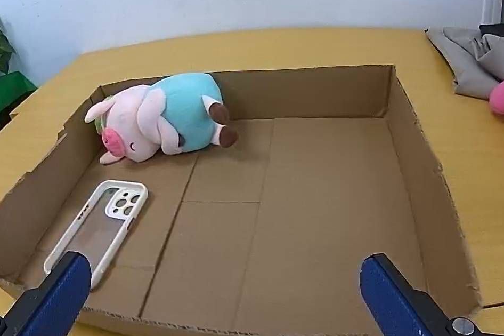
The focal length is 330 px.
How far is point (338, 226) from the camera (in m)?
0.31
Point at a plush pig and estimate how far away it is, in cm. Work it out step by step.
Pixel: (180, 112)
Endpoints: (154, 84), (165, 154)
Size in the image = sqrt((165 - 154)^2 + (154 - 84)^2) = 71 px
Actual size: about 9.0 cm
Depth = focal length * actual size / size in the image = 330 * 9.0 / 71 = 41.8 cm
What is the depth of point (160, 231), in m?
0.34
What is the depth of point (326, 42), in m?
0.72
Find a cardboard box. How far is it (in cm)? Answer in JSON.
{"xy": [245, 247], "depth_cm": 30.9}
